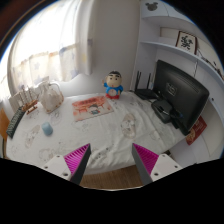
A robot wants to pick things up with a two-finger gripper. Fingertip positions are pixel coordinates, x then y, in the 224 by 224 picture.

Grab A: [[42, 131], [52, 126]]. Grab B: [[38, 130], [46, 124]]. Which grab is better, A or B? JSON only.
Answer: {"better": "A", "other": "finger_hits_object"}

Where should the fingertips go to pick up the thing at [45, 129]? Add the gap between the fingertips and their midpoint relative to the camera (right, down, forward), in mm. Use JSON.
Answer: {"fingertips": [[42, 133], [52, 125]], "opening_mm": 83, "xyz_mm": [-377, 103, 398]}

